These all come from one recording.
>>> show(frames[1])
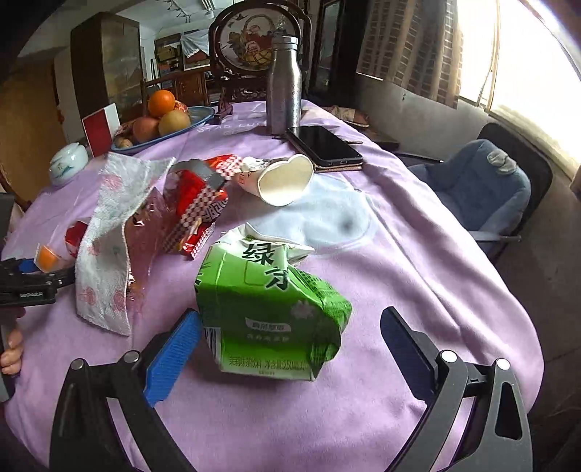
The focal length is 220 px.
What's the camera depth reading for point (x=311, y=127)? 0.402 metres
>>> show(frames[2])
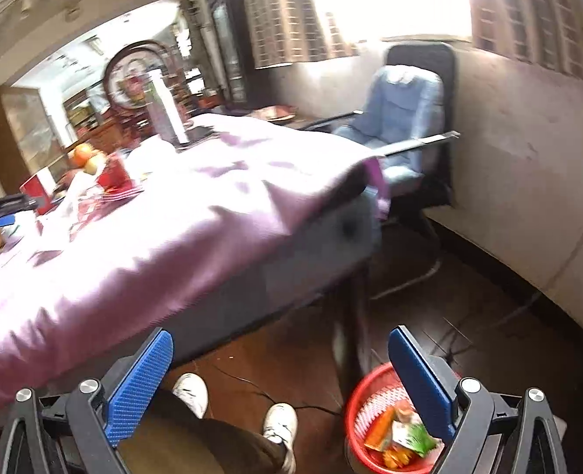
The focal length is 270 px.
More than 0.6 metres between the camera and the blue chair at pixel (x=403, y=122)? Yes
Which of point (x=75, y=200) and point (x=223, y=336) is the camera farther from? Point (x=75, y=200)
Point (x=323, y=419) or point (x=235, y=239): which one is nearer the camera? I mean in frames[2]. Point (x=235, y=239)
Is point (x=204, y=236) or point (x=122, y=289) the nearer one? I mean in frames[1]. Point (x=122, y=289)
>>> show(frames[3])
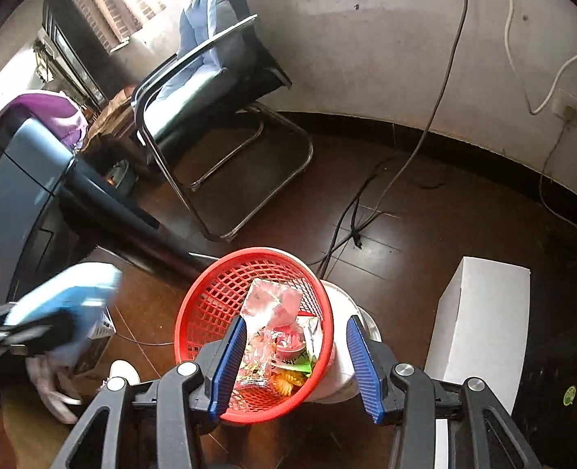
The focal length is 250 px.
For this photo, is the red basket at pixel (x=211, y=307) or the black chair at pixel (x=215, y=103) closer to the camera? The red basket
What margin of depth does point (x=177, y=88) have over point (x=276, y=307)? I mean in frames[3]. 0.489 metres
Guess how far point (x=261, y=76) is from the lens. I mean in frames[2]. 1.723 metres
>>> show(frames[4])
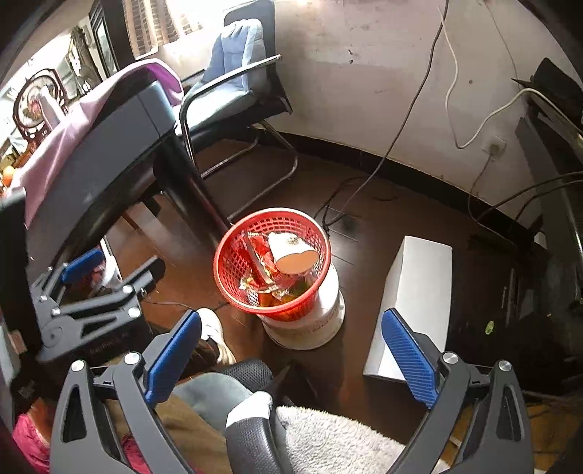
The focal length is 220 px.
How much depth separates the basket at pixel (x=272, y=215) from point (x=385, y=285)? 0.274 metres
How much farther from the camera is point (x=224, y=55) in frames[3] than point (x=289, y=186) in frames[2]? 0.297 metres
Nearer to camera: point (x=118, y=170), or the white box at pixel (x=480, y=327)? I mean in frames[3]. The white box at pixel (x=480, y=327)
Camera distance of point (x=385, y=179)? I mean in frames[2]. 0.289 metres
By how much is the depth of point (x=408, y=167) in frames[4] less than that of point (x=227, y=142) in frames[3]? 0.415 metres
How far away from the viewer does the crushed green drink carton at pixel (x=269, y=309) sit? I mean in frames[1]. 0.094 metres
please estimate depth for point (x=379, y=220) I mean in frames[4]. 0.877 metres
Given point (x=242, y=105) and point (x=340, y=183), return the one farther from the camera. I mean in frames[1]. Point (x=242, y=105)
